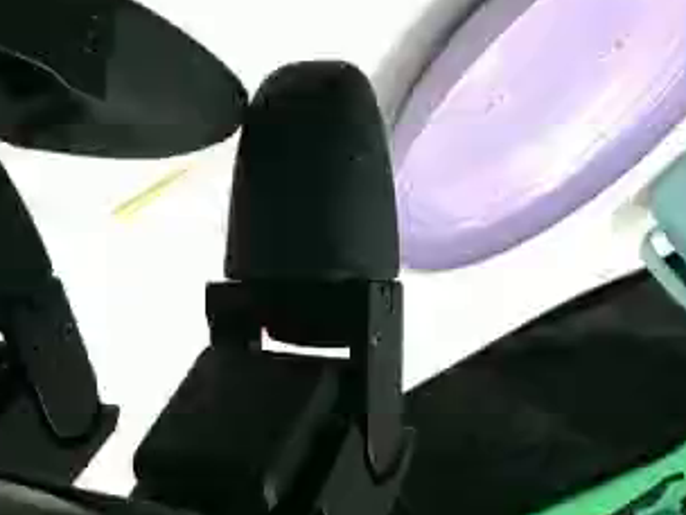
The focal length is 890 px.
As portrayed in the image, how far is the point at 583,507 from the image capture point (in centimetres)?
104.0

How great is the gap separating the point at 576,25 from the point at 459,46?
80mm

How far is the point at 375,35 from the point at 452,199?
0.430 feet

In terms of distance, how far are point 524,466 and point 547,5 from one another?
2.425 feet

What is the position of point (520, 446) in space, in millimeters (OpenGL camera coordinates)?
(201, -216, -1005)

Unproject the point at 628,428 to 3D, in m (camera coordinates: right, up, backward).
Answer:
(0.335, -0.202, -1.047)

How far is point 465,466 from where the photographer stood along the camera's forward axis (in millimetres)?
978

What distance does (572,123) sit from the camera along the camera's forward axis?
1.422ft

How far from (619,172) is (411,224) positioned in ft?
0.410

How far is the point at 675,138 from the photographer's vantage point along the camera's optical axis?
0.542 metres

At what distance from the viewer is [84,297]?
12.58 inches

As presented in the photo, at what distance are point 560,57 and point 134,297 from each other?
0.662ft

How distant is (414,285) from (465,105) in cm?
15.0

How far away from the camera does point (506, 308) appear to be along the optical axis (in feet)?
2.055

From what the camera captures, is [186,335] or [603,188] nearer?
[186,335]

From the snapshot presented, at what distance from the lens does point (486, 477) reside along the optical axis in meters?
0.974

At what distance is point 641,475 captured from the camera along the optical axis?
1.080m

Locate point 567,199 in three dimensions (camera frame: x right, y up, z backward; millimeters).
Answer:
(114, 28, -463)

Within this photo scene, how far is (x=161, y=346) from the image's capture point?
0.383m
